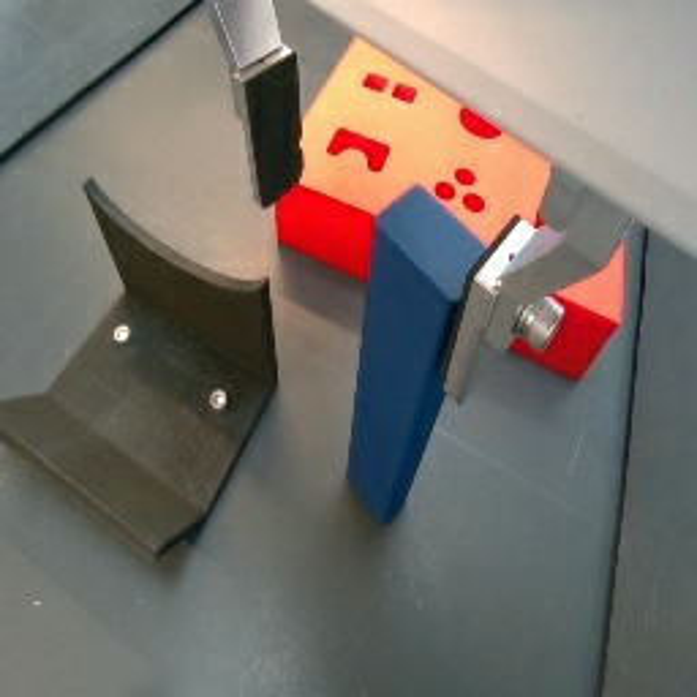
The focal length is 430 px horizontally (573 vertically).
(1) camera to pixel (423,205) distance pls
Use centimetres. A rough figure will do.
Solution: 13 cm
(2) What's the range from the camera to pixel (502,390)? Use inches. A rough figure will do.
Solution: 11 in
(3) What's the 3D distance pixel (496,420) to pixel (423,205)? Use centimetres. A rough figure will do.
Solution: 17 cm
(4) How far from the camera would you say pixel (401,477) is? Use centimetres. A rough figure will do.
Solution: 20 cm
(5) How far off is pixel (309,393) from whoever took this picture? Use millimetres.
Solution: 272 mm
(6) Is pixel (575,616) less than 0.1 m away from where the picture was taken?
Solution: no
